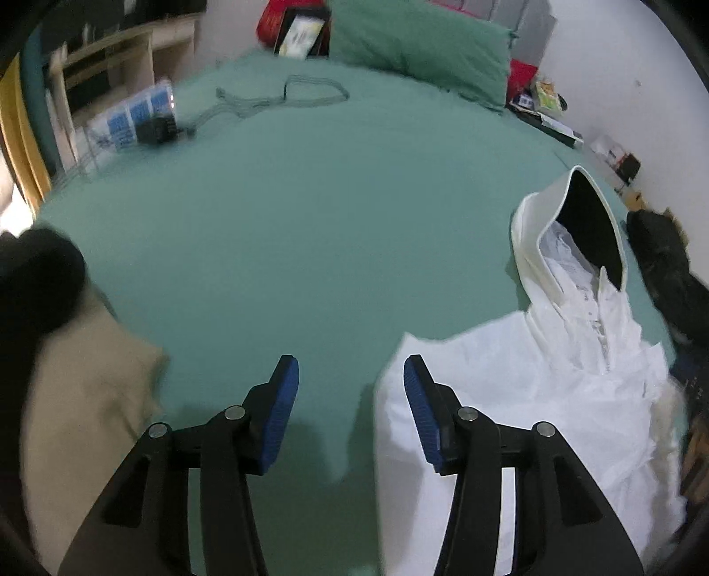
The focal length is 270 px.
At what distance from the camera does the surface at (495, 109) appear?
67.5 centimeters
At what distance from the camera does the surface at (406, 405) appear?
14.4 centimeters
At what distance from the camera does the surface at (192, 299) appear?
16.7 centimeters
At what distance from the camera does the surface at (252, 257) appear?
19.4 centimeters
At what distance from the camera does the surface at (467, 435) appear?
6.5 centimeters
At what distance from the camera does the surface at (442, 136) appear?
39.3 centimeters
